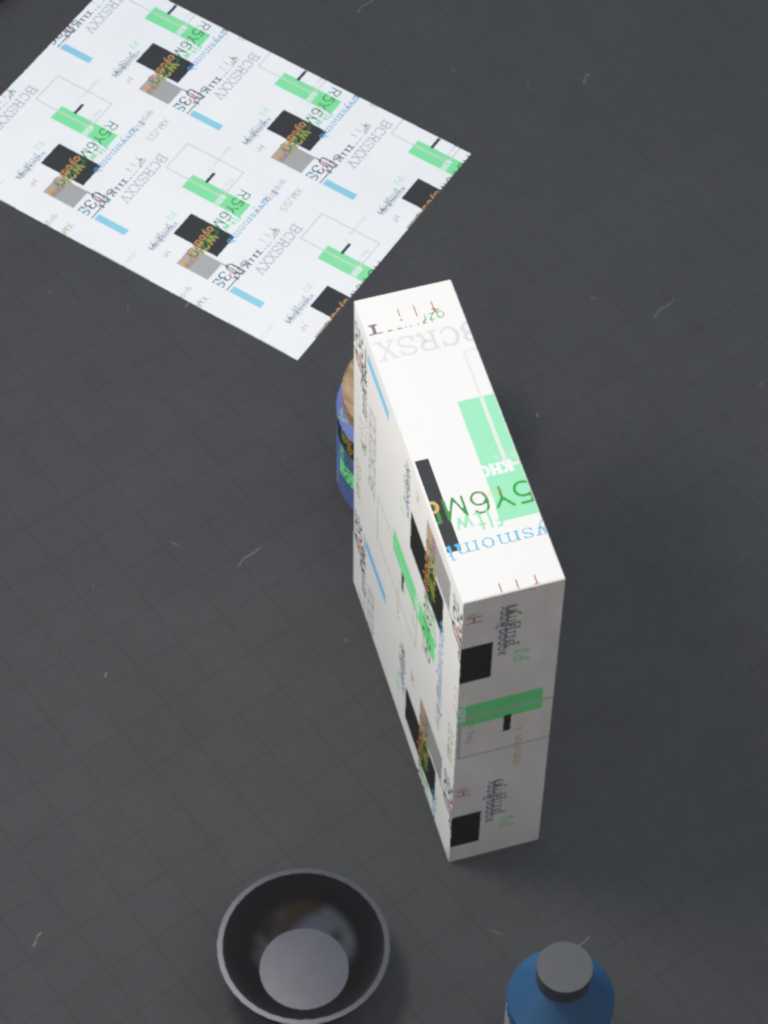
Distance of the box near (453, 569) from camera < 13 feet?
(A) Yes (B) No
(A) Yes
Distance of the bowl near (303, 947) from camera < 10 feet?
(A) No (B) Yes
(B) Yes
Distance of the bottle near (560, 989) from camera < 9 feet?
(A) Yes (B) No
(A) Yes
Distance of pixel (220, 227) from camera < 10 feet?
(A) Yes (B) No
(A) Yes
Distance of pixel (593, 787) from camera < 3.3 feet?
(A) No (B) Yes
(A) No
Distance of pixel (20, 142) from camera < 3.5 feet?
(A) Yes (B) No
(B) No
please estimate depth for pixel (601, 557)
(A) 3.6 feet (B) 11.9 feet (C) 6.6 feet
(C) 6.6 feet
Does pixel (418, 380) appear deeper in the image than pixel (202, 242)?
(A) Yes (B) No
(B) No
